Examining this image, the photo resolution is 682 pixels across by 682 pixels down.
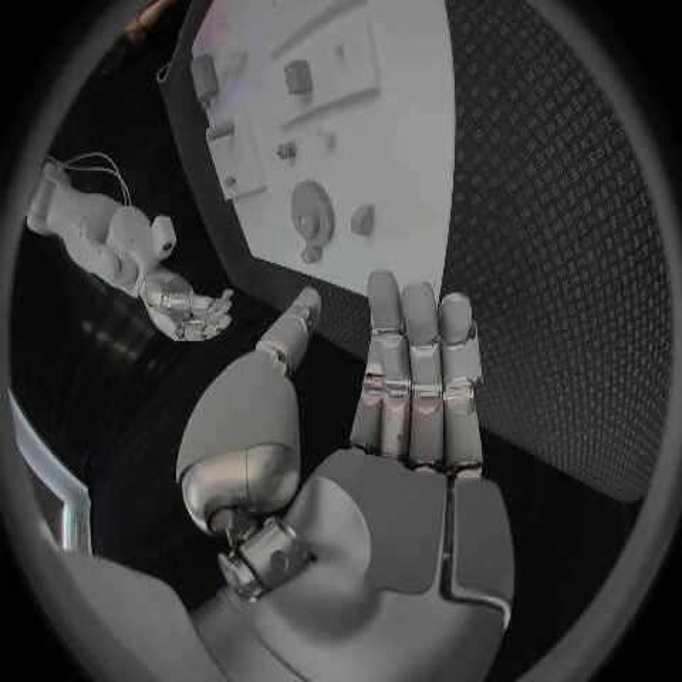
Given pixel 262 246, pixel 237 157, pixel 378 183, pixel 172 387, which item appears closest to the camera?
pixel 378 183

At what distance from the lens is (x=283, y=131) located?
0.15 meters

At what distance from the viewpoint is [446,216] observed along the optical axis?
122 mm

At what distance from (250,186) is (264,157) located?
0.173 ft

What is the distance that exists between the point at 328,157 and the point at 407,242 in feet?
0.32

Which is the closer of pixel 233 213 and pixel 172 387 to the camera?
pixel 233 213

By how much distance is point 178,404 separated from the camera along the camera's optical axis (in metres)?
0.75

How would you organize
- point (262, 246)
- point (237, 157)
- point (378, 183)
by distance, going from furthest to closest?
1. point (262, 246)
2. point (237, 157)
3. point (378, 183)

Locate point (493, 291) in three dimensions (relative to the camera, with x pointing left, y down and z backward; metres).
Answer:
(-0.121, -0.033, -0.128)

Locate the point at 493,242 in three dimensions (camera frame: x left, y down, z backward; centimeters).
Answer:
(-10.8, -5.8, -10.9)

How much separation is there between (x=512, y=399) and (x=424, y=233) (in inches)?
6.52

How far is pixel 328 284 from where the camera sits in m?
0.27

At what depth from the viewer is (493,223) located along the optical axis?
102mm

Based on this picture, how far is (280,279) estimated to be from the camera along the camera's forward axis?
1.178ft

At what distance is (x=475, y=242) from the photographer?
12.0cm

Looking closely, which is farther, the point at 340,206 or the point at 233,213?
the point at 233,213

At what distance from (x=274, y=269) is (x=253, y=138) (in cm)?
20.1

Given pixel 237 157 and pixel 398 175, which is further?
pixel 237 157

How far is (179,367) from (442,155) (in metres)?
1.38

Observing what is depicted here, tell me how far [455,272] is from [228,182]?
1.067 feet

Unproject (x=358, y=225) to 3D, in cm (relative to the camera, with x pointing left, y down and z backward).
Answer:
(-1.1, -7.8, -15.0)

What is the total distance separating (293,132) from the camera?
0.15 m

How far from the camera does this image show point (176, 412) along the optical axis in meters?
0.72
